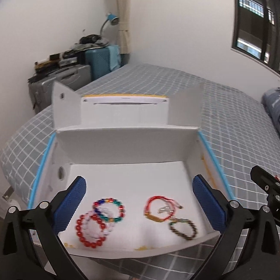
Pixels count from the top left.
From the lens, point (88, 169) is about 12.8 inches away.
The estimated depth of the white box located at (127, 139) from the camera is 11.5 inches.
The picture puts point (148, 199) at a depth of 11.1 inches.
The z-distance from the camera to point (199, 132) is 11.4 inches.
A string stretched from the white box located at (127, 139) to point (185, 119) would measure 7.5 inches.
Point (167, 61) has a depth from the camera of 42.7 inches.
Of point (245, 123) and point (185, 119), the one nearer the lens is point (185, 119).
